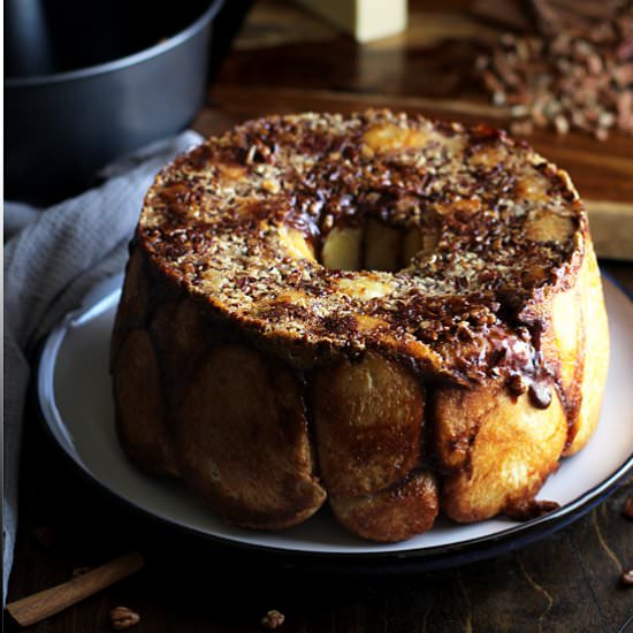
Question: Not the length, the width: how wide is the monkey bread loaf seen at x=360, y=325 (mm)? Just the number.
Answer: 226

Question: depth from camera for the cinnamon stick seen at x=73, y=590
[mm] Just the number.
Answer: 831

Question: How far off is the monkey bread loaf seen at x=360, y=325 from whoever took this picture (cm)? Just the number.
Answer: 79.9

